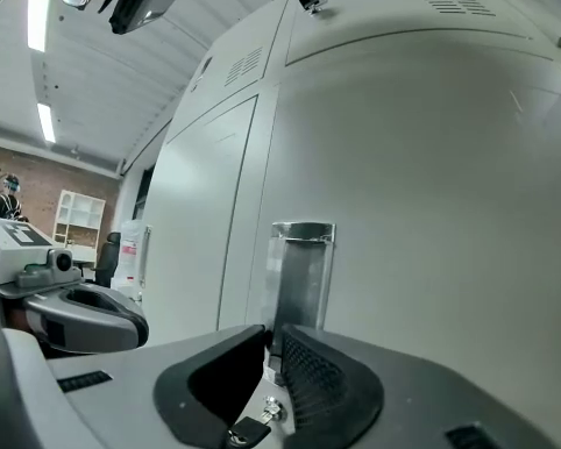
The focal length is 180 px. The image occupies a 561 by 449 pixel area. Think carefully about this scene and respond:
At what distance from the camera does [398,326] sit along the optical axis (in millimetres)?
67

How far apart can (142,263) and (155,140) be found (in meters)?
2.83

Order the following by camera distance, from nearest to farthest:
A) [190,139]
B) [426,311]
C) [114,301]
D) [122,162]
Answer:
[426,311] → [114,301] → [190,139] → [122,162]

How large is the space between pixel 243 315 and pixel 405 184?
0.438 ft

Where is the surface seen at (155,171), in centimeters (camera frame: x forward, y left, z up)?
(31.6, 26.0, 11.5)

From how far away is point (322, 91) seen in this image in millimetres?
124

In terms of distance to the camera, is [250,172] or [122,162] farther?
[122,162]

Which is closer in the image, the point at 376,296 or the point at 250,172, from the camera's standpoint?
the point at 376,296

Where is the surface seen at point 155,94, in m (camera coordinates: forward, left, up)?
(1.606, 1.488, 1.614)

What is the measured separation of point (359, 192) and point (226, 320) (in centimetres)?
13.4

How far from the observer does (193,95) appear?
0.30 m

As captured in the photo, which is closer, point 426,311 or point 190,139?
point 426,311

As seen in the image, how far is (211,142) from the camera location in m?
0.20

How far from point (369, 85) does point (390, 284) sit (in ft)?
0.43

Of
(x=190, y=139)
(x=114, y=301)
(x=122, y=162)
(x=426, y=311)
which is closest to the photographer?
(x=426, y=311)

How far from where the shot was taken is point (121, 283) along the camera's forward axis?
986 millimetres

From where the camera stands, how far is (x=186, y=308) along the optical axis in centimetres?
16.2

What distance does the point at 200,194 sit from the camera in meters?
0.19

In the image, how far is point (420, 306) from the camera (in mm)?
65

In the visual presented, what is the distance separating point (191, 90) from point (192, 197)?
0.33m

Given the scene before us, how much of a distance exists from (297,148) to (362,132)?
46mm

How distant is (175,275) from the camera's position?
0.19m

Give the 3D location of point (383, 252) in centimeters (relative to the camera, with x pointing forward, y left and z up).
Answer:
(8.0, -5.1, -1.4)
